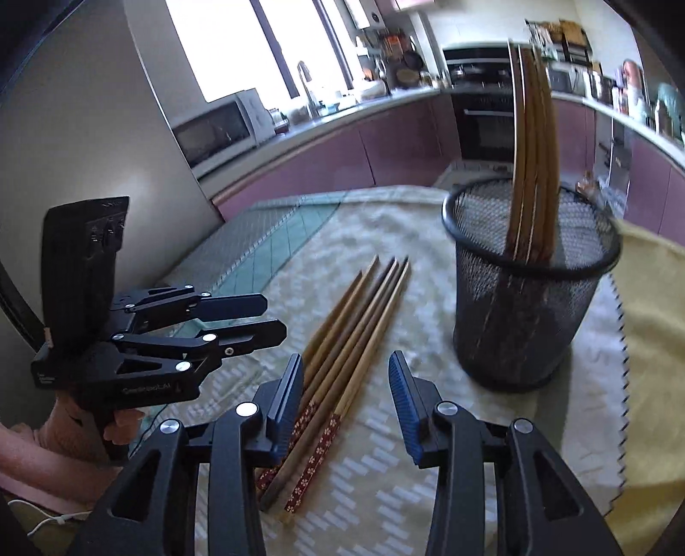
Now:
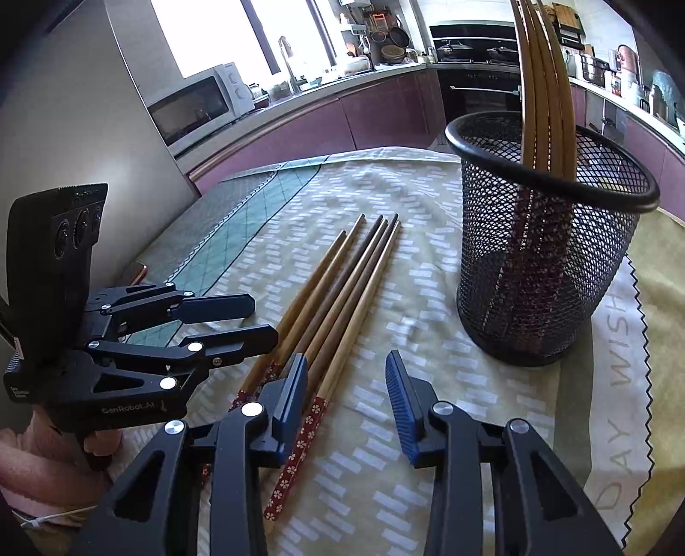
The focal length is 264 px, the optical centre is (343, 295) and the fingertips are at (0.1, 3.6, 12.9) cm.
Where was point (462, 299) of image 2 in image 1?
[457, 335]
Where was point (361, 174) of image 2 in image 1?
[376, 215]
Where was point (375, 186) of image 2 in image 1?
[389, 227]
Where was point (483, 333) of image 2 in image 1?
[473, 364]
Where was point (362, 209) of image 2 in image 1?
[377, 250]
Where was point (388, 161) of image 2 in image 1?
[401, 203]
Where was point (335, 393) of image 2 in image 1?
[349, 411]
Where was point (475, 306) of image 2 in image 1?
[467, 341]
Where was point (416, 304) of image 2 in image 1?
[419, 339]
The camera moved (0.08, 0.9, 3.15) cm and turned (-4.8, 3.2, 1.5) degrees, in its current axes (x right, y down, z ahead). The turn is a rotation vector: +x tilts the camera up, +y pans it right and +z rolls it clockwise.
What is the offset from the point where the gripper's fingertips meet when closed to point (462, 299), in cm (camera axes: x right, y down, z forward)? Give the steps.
Match in image 1: (457, 335)
Lens distortion: small
Corrected for the turn = (457, 335) rotated by (4.8, -3.2, -1.5) degrees = (440, 309)
Parallax in x = 440 - 462 = -22 px
Pixels from centre = 440 - 343 = 97 px
Depth = (focal length · move right - pixels from centre · move ahead) / parallax = (264 · 0.08 - 97 · 3.15) / (-22) = (21.12 - 305.55) / (-22) = -284.43 / (-22) = 12.9 cm
Right of the camera ≈ 6.3 cm
Down from the camera ≈ 0.2 cm
From the fingertips = (right, down, depth) - fingertips = (6.3, 0.2, 12.9) - (0.1, 3.6, 12.9) = (6.2, -3.4, 0.0) cm
If I closed now, would that point be between the fingertips? no
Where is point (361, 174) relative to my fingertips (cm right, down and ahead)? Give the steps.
Match in image 1: (376, 215)
Lens distortion: too large to triangulate
Estimated depth ≈ 27.1 cm
Right of the camera ≈ 1.9 cm
Down from the camera ≈ -13.5 cm
From the fingertips = (right, down, depth) - fingertips = (1.9, -13.5, 27.1) - (0.1, 3.6, 12.9) = (1.8, -17.1, 14.2) cm
If I closed now, would that point be between the fingertips? no
